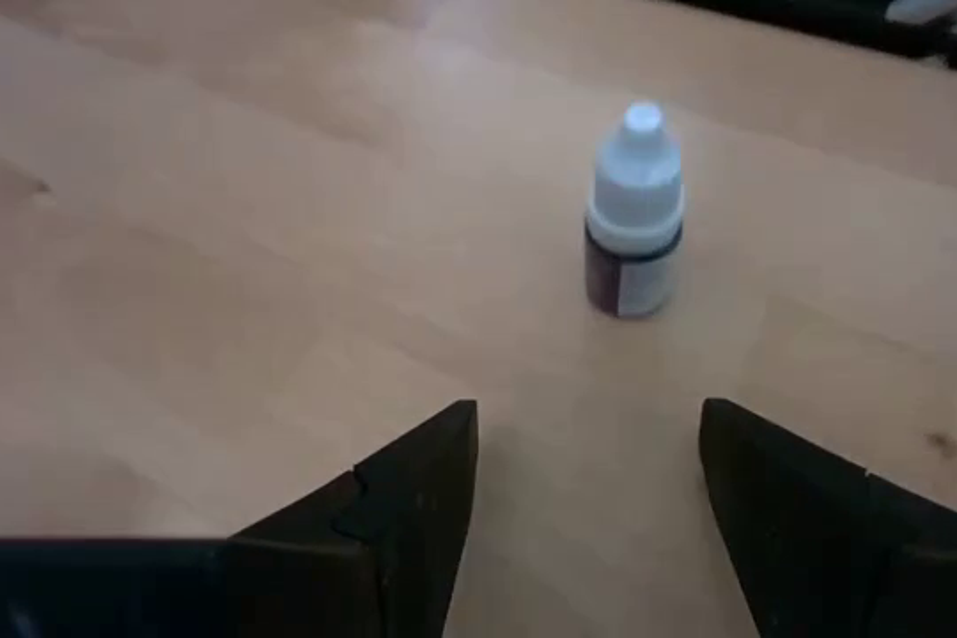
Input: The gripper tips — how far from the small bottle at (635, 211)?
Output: 0.040 metres
